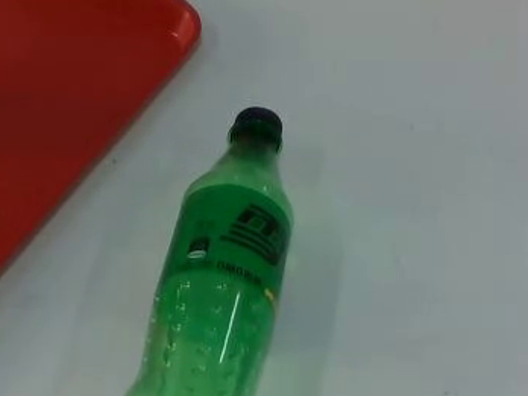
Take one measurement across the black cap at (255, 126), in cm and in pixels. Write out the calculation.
Real size: about 2.7 cm
Edge pixels: (234, 122), (281, 131)
Apparent size = sqrt((281 - 234)^2 + (131 - 122)^2) = 48 px
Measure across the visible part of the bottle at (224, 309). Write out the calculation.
Real size: about 5.7 cm
Edge pixels: (157, 291), (272, 322)
Apparent size = sqrt((272 - 157)^2 + (322 - 291)^2) = 119 px
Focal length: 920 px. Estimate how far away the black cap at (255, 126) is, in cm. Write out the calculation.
Depth = focal length * real size / apparent size = 920 * 2.7 / 48 = 51.8 cm
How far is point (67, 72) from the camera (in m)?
0.630
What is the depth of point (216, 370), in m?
0.416
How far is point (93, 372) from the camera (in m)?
0.475
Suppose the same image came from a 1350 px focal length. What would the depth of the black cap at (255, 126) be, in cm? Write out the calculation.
Depth = focal length * real size / apparent size = 1350 * 2.7 / 48 = 75.9 cm
